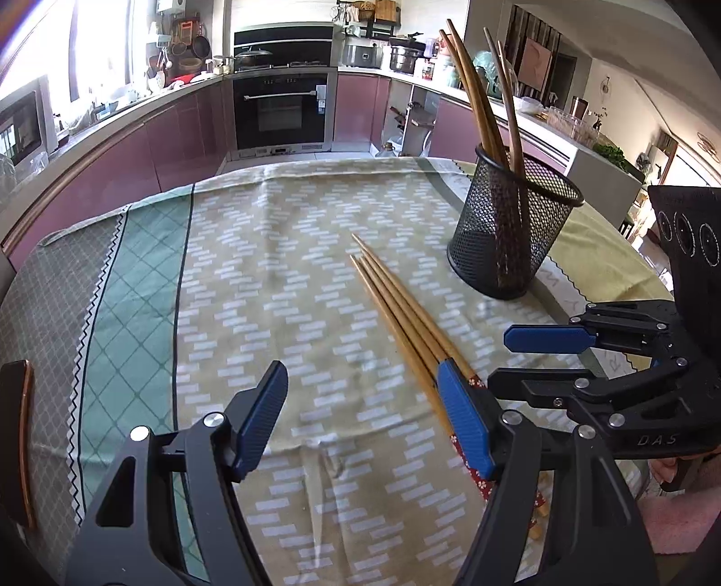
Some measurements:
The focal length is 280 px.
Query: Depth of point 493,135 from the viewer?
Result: 162 mm
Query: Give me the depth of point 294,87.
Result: 1678 mm
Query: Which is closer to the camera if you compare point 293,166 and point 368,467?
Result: point 368,467
